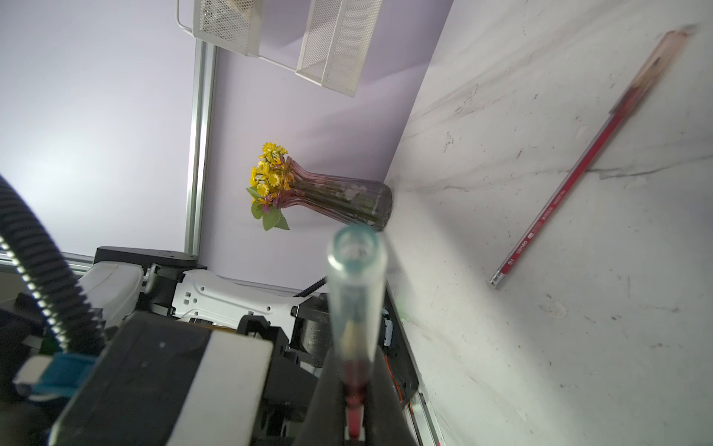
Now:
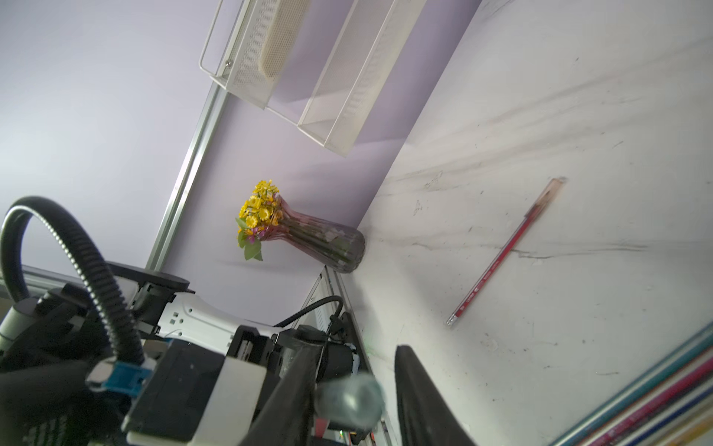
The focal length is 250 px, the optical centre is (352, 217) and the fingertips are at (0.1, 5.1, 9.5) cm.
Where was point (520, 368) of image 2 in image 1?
[606, 344]
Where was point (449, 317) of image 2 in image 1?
[494, 274]
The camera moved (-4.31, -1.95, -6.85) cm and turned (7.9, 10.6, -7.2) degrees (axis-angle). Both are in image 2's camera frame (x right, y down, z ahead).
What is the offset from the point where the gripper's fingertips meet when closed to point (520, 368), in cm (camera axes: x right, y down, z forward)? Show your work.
Match in image 1: (606, 344)
Lens distortion: small, but non-square pixels can throw off triangulation
Estimated depth: about 23.8 cm
Right of the camera: about 16.1 cm
Down from the camera: about 13.4 cm
Offset = (right, down, depth) - fingertips = (16.1, 13.4, 23.8) - (0.1, 5.1, 9.5) = (16.0, 8.3, 14.3) cm
Between the fingers? no
